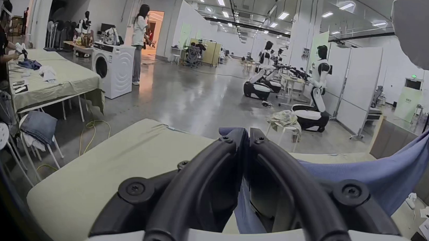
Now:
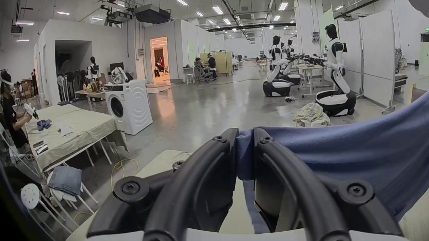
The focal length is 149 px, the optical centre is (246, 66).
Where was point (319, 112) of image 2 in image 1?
[293, 119]
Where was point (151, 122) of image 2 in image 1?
[130, 91]
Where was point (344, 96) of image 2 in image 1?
[318, 113]
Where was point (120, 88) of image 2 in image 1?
[110, 49]
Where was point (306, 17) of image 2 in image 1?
[302, 32]
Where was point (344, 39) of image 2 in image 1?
[331, 62]
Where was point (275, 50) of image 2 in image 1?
[265, 55]
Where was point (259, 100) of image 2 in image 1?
[237, 97]
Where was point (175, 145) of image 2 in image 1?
[149, 118]
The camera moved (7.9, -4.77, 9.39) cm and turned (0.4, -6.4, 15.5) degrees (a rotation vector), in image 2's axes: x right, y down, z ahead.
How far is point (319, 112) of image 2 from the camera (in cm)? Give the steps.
In image 1: (293, 119)
Lens distortion: too large to triangulate
Estimated depth: about 135.4 cm
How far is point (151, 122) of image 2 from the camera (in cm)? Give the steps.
In image 1: (130, 91)
Lens distortion: too large to triangulate
Estimated depth: about 227.3 cm
